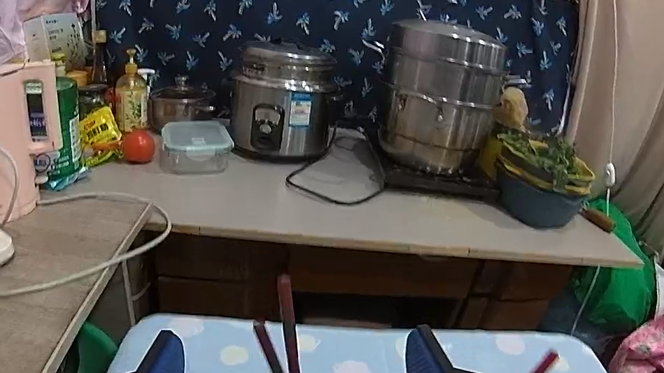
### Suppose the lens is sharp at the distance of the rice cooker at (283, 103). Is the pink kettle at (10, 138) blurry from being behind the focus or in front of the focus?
In front of the focus.

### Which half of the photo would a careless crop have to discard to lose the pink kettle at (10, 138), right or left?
Left.

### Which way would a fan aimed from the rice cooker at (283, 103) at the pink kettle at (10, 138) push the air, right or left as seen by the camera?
Left.

